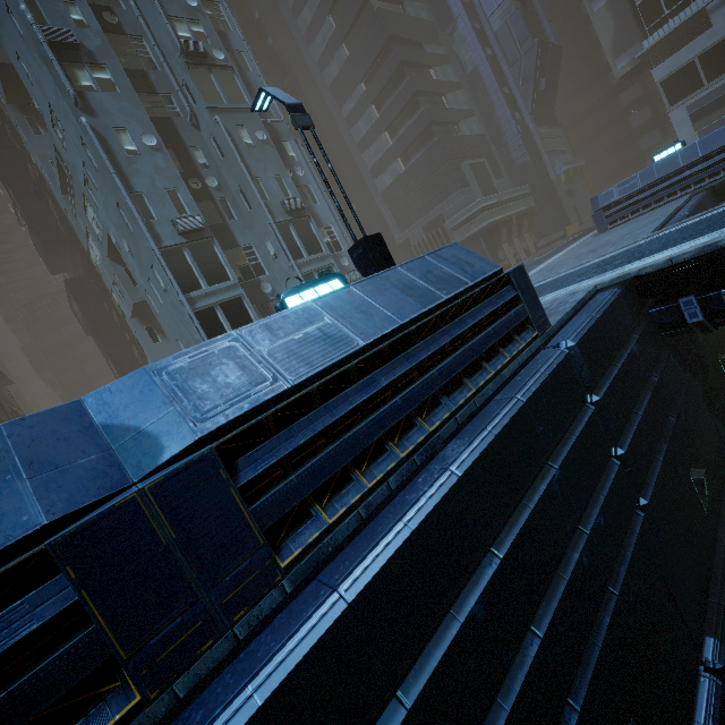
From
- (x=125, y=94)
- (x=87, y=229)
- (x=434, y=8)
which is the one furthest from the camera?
(x=434, y=8)

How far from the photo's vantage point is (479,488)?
11.8 ft

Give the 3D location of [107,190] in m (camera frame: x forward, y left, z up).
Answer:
(16.16, 11.39, 7.65)

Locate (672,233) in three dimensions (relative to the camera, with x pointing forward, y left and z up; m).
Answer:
(8.81, -7.53, 3.13)

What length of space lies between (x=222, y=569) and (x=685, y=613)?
786cm

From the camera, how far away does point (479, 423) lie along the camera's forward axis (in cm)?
421

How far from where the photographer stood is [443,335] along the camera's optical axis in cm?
452

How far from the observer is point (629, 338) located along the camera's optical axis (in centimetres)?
704

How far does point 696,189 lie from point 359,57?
31553 mm

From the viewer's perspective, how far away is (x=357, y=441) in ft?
11.3

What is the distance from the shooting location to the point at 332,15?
116ft

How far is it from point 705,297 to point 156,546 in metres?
9.46

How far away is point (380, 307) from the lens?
4371 millimetres

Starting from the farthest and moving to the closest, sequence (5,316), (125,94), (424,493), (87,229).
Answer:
(5,316)
(87,229)
(125,94)
(424,493)

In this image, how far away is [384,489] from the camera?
3467mm

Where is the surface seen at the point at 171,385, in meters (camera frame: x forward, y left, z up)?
(3.03, 1.59, -0.19)

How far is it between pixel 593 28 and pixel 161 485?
67.1 metres

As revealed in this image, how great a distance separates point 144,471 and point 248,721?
5.55 feet

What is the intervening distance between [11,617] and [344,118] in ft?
150

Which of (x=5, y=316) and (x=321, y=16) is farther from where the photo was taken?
(x=5, y=316)

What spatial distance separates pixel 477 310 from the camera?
5.06 m

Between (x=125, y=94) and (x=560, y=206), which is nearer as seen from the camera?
(x=125, y=94)

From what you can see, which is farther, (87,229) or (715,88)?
(715,88)
